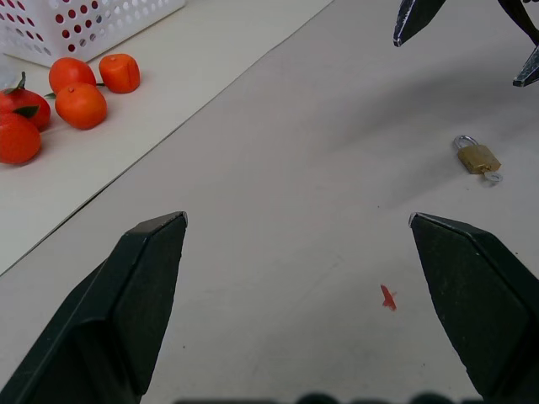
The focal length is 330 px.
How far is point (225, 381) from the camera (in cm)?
15.8
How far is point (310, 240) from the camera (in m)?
0.212
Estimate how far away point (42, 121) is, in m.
0.289
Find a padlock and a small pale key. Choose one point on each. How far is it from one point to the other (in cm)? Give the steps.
Padlock: pixel (476, 156), depth ≈ 24.3 cm
Small pale key: pixel (493, 177), depth ≈ 23.9 cm
Difference in the image plane ≈ 1.8 cm
Depth difference = 24.3 - 23.9 = 0.4 cm
Distance = √(difference in the image plane² + depth difference²) = √(1.8² + 0.4²) = 1.8 cm
